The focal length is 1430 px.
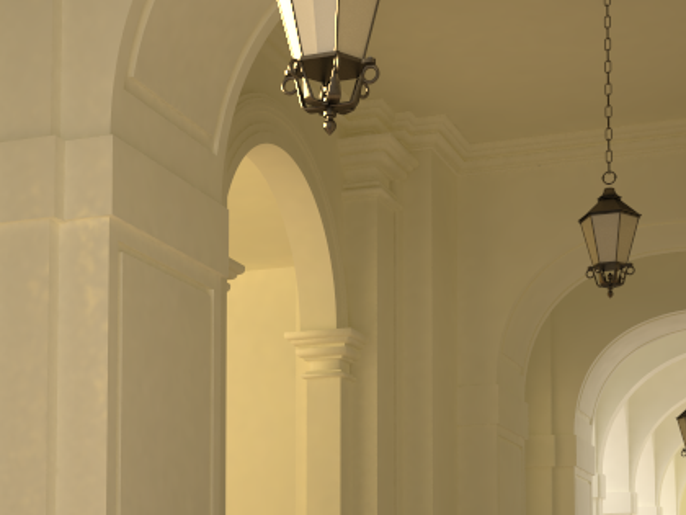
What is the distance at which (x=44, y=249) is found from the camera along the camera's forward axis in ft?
24.9

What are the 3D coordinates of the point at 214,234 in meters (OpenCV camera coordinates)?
(-0.77, -0.13, 8.79)

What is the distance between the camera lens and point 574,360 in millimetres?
19839

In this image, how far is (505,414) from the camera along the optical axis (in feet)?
51.4

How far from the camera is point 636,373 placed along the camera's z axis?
2474 centimetres

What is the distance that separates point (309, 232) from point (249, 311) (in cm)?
801

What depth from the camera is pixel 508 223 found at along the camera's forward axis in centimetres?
1586

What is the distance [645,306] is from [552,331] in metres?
1.29

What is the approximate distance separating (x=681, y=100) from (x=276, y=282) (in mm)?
8339

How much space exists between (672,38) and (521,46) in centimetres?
131

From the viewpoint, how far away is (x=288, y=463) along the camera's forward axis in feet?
68.6

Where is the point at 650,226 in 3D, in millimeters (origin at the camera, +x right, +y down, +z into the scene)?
(3250, -298, 15544)

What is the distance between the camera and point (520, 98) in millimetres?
14703

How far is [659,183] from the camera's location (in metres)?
15.4

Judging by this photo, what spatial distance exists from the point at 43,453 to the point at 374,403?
22.8 feet

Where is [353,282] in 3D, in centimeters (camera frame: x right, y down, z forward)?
(10, 25, 1439)

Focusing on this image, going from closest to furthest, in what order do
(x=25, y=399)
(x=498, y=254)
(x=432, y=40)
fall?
1. (x=25, y=399)
2. (x=432, y=40)
3. (x=498, y=254)

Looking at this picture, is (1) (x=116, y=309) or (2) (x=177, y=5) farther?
(2) (x=177, y=5)

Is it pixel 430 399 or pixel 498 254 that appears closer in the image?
pixel 430 399

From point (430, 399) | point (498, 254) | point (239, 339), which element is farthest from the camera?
point (239, 339)

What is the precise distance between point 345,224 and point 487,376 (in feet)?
7.91

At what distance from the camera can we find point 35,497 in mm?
7282

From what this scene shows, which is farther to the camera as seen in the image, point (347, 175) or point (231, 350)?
point (231, 350)
